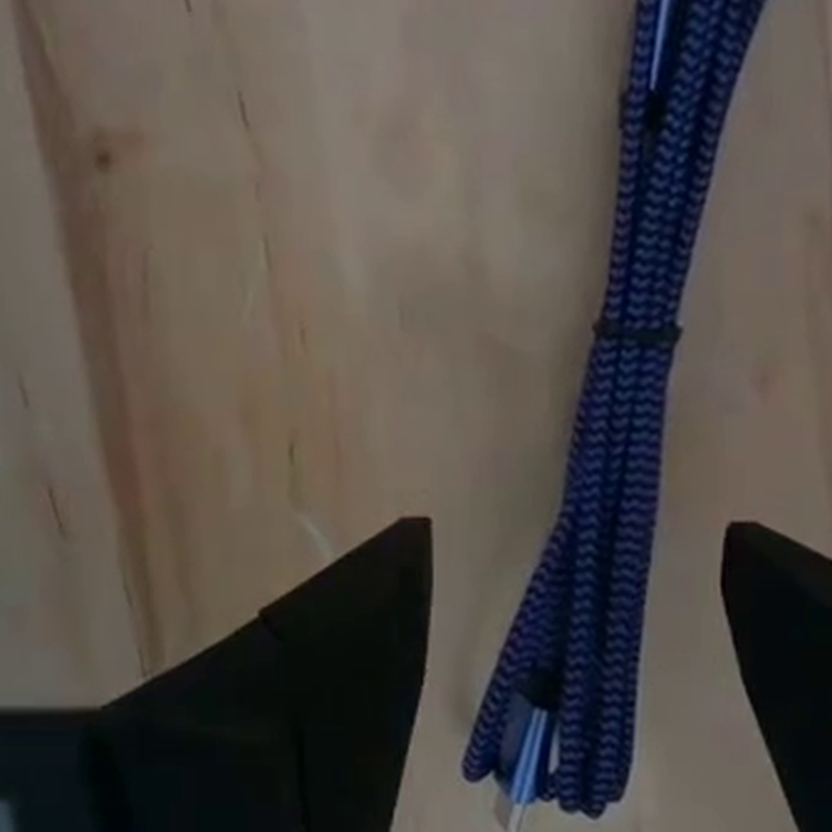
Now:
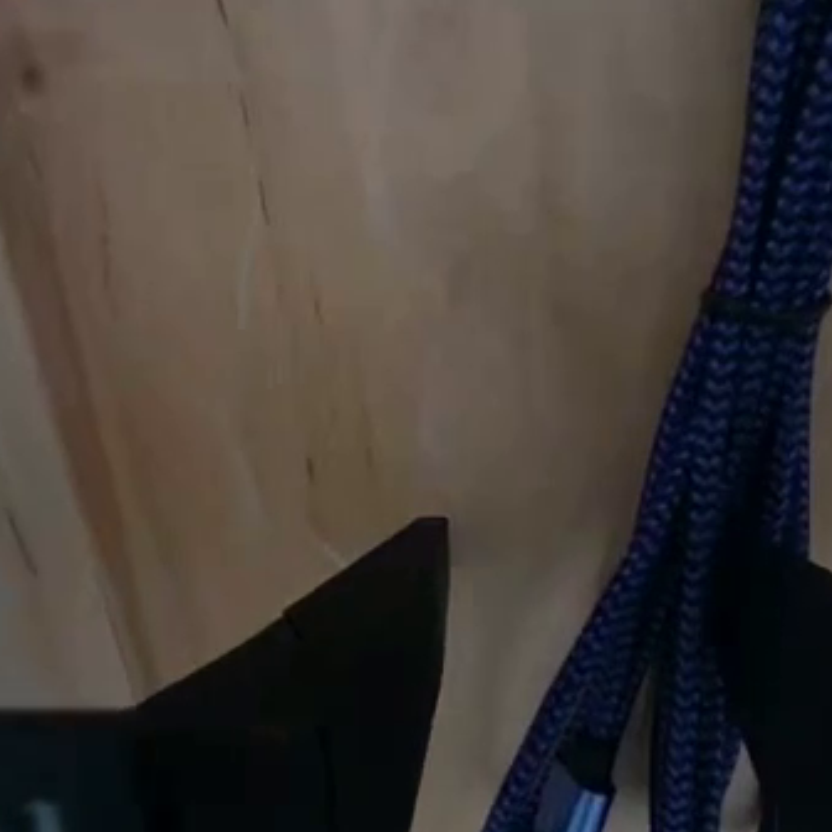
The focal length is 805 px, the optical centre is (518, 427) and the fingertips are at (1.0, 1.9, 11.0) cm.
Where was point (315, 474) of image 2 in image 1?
[294, 456]
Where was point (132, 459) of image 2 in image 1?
[154, 450]
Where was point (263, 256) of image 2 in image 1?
[264, 291]
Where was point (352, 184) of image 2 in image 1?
[333, 247]
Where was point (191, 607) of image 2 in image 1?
[193, 568]
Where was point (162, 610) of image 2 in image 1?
[168, 572]
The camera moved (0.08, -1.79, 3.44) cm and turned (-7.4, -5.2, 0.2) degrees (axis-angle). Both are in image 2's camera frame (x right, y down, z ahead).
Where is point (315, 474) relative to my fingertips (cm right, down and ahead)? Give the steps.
In image 1: (294, 456)
Lens distortion: small
Without the rotation = (294, 456) rotated by (7.4, 5.2, -0.2) degrees = (370, 353)
Parallax in y = 353 - 474 = -121 px
Pixels from centre = 353 - 427 = -74 px
Depth = (focal length · move down - pixels from centre · move ahead) / parallax = (805 · (-1.79) - (-74) · 3.44) / (-121) = (-1440.95 - (-254.56)) / (-121) = -1186.39 / (-121) = 9.8 cm
Right of the camera = (x - centre x) · depth / focal length = (315 - 518) · 9.8 / 805 = -2.5 cm
Down from the camera = (y - centre y) · depth / focal length = (474 - 427) · 9.8 / 805 = 0.6 cm
Offset = (right, down, depth) - fingertips = (-2.5, 0.6, 9.8) - (1.0, 1.9, 11.0) = (-3.5, -1.3, -1.2) cm
Is that point where the fingertips would close? maybe
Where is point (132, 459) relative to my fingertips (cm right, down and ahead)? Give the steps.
In image 1: (154, 450)
Lens distortion: small
Without the rotation = (154, 450) rotated by (7.4, 5.2, -0.2) degrees = (237, 348)
Parallax in y = 348 - 459 = -111 px
Pixels from centre = 348 - 427 = -79 px
Depth = (focal length · move down - pixels from centre · move ahead) / parallax = (805 · (-1.79) - (-79) · 3.44) / (-111) = (-1440.95 - (-271.76)) / (-111) = -1169.19 / (-111) = 10.5 cm
Right of the camera = (x - centre x) · depth / focal length = (132 - 518) · 10.5 / 805 = -5.0 cm
Down from the camera = (y - centre y) · depth / focal length = (459 - 427) · 10.5 / 805 = 0.4 cm
Offset = (right, down, depth) - fingertips = (-5.0, 0.4, 10.5) - (1.0, 1.9, 11.0) = (-6.0, -1.5, -0.5) cm
Is that point where the fingertips would close? no
